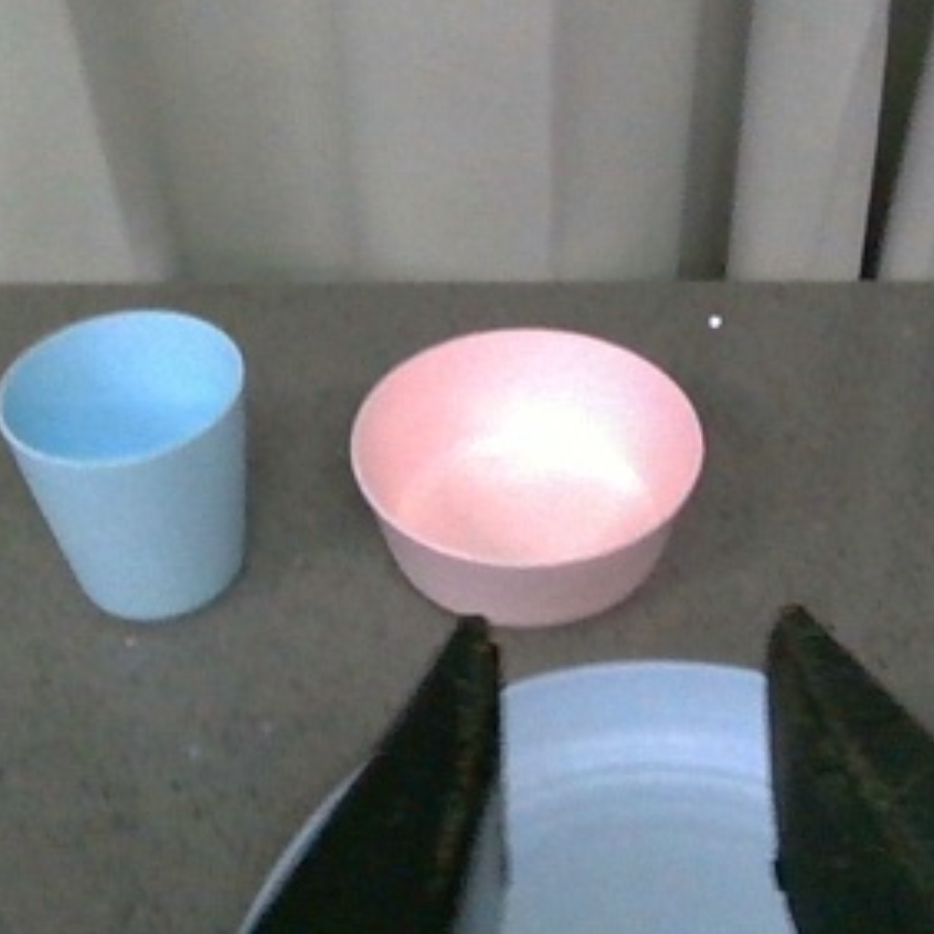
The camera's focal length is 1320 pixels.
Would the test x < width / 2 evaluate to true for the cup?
Yes.
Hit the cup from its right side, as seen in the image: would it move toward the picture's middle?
No.
